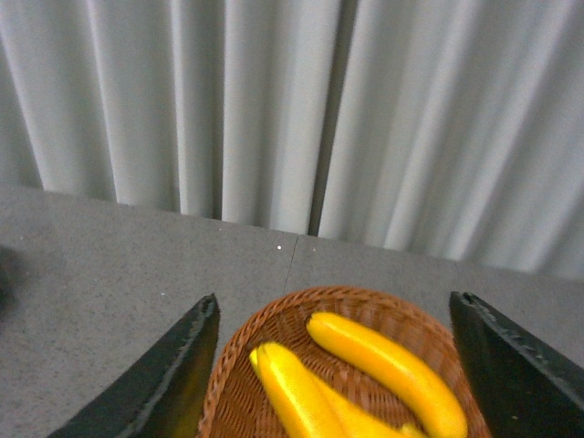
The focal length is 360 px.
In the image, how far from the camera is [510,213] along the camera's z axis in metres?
0.608

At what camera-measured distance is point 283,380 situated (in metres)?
0.296

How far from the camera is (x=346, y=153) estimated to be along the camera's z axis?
556 millimetres

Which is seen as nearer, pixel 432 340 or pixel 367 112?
pixel 432 340

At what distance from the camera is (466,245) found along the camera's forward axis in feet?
2.014

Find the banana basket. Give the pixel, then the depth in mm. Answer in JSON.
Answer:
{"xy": [274, 364], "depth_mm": 304}

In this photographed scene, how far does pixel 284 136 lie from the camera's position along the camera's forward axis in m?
0.580

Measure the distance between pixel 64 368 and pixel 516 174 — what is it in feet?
2.173

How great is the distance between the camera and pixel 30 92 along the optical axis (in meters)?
0.579

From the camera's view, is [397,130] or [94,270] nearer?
[94,270]

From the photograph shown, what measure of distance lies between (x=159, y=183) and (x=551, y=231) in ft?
2.220

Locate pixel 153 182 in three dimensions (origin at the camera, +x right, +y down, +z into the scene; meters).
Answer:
(-0.253, -0.076, 0.662)

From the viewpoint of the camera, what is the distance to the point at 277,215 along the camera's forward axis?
656 mm

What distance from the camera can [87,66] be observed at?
1.911ft

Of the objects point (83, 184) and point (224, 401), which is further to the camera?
point (83, 184)

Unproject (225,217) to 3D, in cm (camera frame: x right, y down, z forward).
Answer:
(-12.1, -1.1, 65.9)

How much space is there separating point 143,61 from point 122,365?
17.21 inches

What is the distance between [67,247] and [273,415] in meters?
0.402
